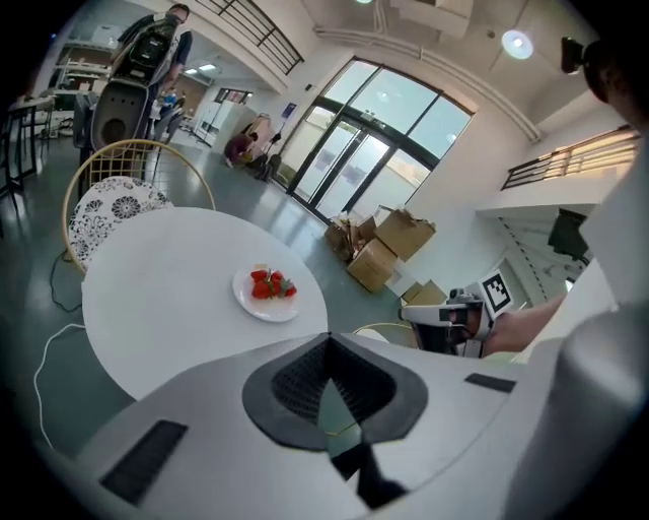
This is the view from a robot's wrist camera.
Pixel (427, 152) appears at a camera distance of 2565 mm.
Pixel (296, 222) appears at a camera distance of 2761 mm.
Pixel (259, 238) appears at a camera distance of 449 mm.
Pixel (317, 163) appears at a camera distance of 3523 mm.
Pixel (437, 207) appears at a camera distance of 2576 mm.
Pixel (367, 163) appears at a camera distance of 3111 mm.
